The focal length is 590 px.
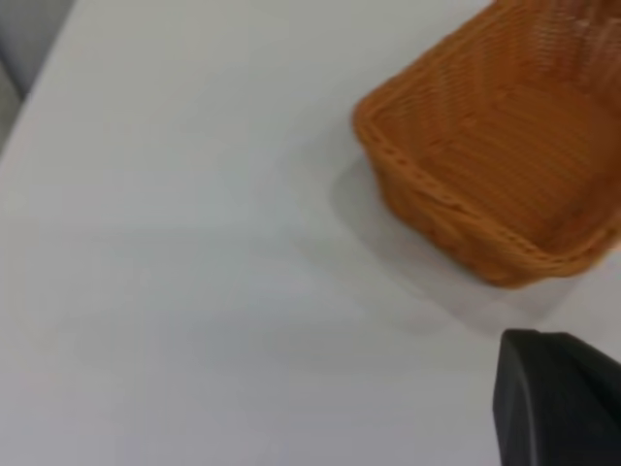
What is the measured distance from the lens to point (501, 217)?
0.485m

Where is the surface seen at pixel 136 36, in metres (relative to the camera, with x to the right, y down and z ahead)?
(-0.188, -0.213, 0.625)

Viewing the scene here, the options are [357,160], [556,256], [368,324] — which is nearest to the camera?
[556,256]

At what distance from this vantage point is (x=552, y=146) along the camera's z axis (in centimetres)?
52.6

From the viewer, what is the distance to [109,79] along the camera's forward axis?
59.0cm

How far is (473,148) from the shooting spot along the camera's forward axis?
20.59 inches

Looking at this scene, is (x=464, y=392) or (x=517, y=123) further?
(x=517, y=123)

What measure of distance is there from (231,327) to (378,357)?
0.367 ft

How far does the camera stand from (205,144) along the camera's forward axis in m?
0.546

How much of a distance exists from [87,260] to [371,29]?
1.233ft

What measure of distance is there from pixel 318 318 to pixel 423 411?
100 millimetres

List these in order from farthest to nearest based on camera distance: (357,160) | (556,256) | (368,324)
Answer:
(357,160), (368,324), (556,256)

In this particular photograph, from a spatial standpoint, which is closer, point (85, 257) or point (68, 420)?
point (68, 420)

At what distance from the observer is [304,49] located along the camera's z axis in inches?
24.28

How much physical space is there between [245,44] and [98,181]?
21.6 cm

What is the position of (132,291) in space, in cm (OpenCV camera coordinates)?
(-14.2, 3.9, 46.0)

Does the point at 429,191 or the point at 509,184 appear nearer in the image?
the point at 429,191

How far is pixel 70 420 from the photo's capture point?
406mm

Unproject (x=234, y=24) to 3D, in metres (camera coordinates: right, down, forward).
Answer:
(-0.088, -0.230, 0.636)

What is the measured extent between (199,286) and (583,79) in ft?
1.325

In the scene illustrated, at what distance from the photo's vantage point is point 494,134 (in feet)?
1.746

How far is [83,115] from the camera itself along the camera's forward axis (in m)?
0.562

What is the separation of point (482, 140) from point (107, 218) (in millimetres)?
330
